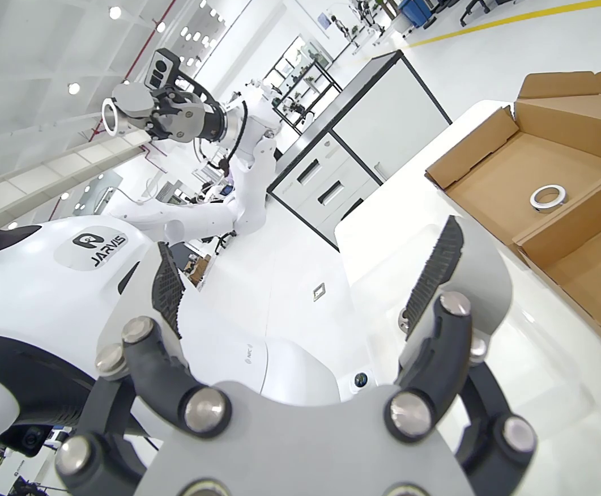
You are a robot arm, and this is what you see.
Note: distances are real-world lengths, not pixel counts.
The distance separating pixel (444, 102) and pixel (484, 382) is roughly 296 centimetres.
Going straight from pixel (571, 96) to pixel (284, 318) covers 217 centimetres.
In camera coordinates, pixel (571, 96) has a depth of 50 centimetres.
